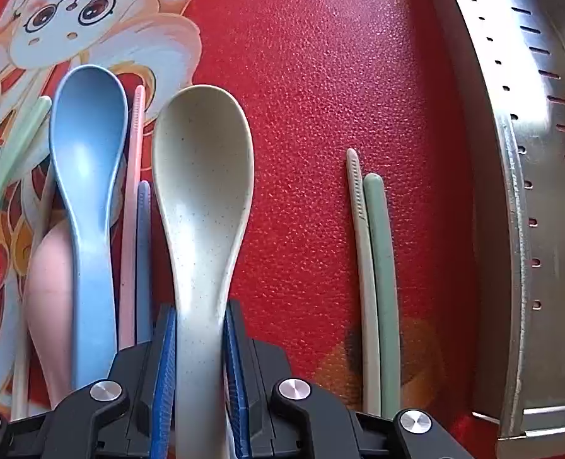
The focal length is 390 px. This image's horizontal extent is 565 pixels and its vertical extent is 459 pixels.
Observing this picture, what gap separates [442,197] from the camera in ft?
0.462

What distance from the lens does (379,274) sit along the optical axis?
0.129 meters

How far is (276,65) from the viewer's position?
167mm

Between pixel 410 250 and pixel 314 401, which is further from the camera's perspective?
pixel 410 250

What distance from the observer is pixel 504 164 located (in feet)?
0.328

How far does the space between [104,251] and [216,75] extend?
0.309ft

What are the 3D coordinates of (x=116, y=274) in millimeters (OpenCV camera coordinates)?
(-64, 18, 141)

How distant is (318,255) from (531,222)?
0.089 m

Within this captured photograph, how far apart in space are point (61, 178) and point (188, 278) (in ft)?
0.222

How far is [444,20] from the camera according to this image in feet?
0.511

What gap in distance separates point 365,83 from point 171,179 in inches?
3.68

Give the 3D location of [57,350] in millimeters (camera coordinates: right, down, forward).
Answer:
(-79, 45, 118)

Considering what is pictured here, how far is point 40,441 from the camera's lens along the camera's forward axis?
0.058m

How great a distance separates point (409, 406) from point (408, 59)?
14.3 cm

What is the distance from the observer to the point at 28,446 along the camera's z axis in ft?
0.182

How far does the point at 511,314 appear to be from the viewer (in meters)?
0.088

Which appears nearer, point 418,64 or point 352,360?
point 352,360

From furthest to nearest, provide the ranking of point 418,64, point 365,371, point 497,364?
point 418,64 → point 365,371 → point 497,364

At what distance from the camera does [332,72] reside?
163mm

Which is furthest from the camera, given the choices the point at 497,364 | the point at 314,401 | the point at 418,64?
the point at 418,64

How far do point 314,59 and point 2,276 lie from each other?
0.178m

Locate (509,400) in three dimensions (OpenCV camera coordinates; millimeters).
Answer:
(60, 42, 81)
